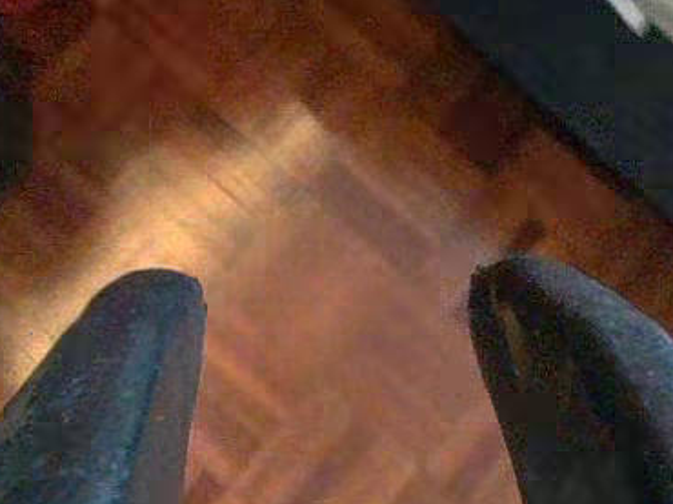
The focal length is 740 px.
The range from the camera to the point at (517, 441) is 90 mm.
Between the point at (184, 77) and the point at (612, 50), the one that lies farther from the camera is the point at (184, 77).
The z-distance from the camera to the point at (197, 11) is 693 mm.
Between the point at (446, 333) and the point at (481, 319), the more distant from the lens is the point at (446, 333).
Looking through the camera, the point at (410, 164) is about 701 mm away.
